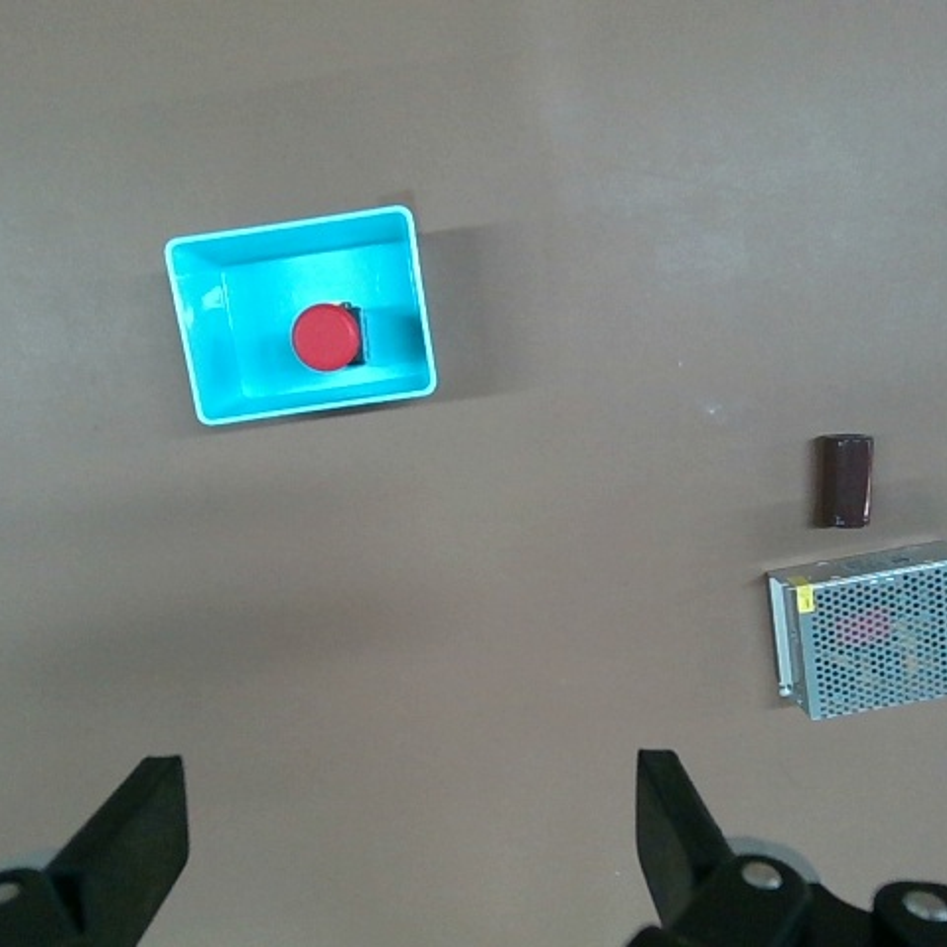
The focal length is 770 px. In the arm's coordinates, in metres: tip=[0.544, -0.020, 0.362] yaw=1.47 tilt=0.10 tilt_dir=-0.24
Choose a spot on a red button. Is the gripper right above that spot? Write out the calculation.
Red button: pixel (324, 334)
Spot straight below the gripper: (456, 468)
Offset right in the picture ≈ -0.072 m
Offset up in the picture ≈ 0.093 m
Picture right, in the arm's axes = (cos(yaw), sin(yaw)) = (cos(1.47), sin(1.47)) = (0.101, 0.995)
Picture up, in the arm's axes = (-sin(yaw), cos(yaw)) = (-0.995, 0.101)
Move = offset right × picture right + offset up × picture up = -0.072 × (0.101, 0.995) + 0.093 × (-0.995, 0.101) = (-0.100, -0.062) m
Goal = tip + move = (0.544, -0.020) + (-0.100, -0.062) = (0.444, -0.082) m
Length of the move = √((-0.100)² + (-0.062)²) = 0.118 m
Lined up (within 0.02 m)? 0.118 ≥ 0.02, so no
